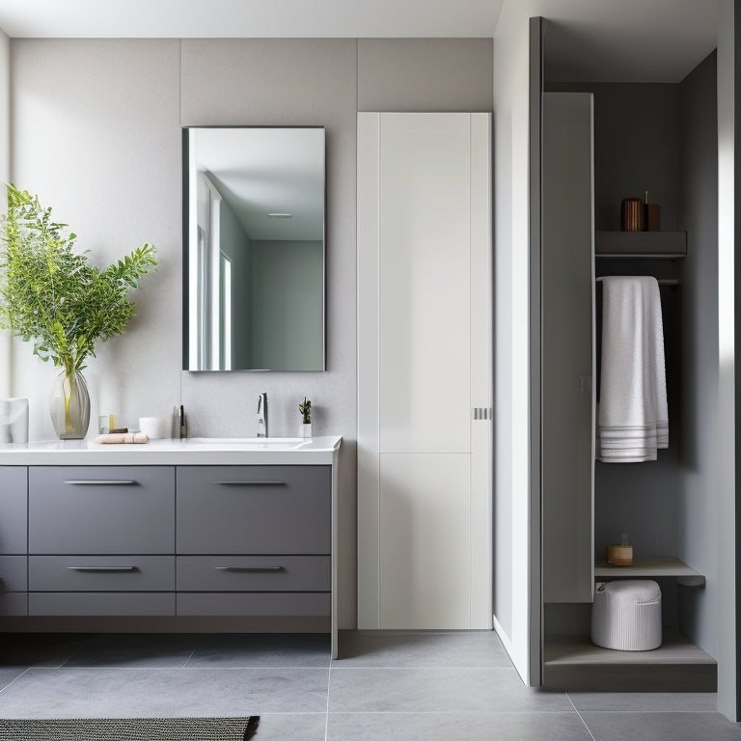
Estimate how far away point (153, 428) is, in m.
3.31
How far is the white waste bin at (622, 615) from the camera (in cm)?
292.8
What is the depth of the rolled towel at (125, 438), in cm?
310.2
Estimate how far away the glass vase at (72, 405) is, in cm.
322.9
